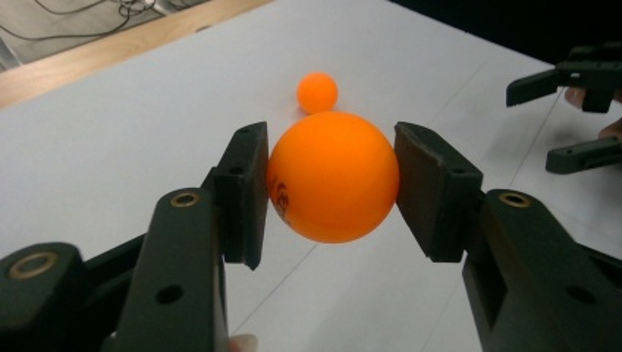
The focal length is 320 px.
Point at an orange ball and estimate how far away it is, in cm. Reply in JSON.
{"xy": [319, 91], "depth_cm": 29.1}
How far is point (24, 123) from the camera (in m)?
0.281
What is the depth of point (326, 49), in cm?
40.4
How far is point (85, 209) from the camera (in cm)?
23.2
